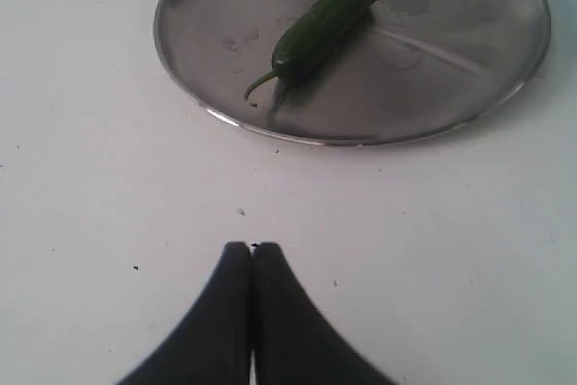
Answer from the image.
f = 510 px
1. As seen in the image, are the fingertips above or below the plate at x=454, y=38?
The fingertips appear below the plate at x=454, y=38 in the image.
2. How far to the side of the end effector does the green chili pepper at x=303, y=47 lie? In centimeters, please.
I'd say 3 cm to the right.
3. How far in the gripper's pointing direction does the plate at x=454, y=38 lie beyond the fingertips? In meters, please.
0.24 m ahead.
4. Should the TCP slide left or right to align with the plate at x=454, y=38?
Going by the photo, right.
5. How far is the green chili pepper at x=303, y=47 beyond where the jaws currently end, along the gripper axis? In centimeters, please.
About 22 cm along the axis.
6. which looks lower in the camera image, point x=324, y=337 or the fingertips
In the camera image, point x=324, y=337 appears lower than the fingertips.
